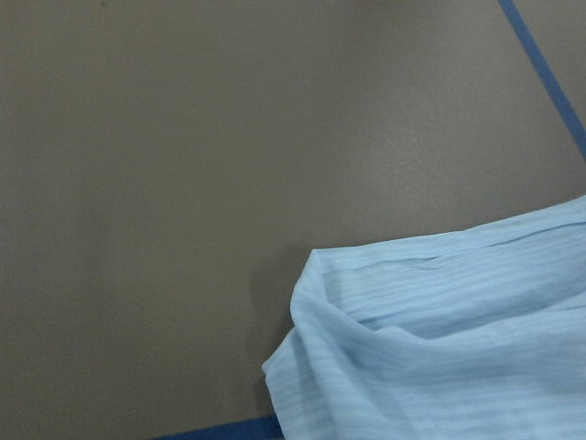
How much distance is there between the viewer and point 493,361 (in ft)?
0.650

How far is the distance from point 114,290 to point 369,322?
130 millimetres

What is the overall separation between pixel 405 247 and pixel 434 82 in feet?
0.378

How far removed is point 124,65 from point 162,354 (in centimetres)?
18.5

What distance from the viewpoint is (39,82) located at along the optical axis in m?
0.272

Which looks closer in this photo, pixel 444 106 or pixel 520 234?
pixel 520 234

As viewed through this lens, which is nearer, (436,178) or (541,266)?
(541,266)

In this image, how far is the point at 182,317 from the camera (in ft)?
0.699

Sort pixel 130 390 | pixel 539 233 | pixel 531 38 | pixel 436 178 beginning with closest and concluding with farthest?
pixel 130 390, pixel 539 233, pixel 436 178, pixel 531 38

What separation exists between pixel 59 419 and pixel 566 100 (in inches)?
13.05

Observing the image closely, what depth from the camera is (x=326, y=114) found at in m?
0.261

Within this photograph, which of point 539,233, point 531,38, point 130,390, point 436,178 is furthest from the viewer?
point 531,38

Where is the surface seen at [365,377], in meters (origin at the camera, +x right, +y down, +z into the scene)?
(0.033, 0.071, 0.196)

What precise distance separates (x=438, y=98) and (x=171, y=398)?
0.226 m

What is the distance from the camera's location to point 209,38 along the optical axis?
0.285m

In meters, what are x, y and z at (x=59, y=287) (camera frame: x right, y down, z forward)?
(-0.121, 0.033, 0.219)

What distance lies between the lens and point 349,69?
274 mm

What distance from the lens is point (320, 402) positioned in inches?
7.52

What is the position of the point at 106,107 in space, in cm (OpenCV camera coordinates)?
(-11.5, -7.1, 26.3)

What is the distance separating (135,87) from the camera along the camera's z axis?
26.9 centimetres

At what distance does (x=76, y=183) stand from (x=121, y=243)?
1.88 inches

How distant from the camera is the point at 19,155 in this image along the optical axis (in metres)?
0.250

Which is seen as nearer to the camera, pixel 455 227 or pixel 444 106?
pixel 455 227
